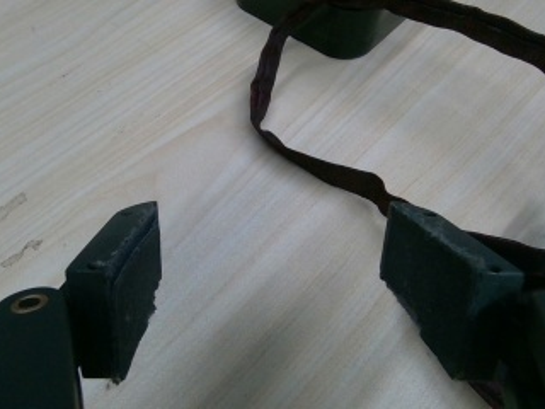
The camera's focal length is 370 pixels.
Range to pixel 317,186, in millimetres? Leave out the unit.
168

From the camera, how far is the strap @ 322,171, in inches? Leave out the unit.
6.6

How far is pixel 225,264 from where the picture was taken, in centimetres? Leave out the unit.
15.0

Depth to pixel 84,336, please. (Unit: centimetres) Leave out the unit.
6.8

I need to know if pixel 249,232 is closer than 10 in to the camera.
Yes

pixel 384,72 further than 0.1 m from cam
Yes

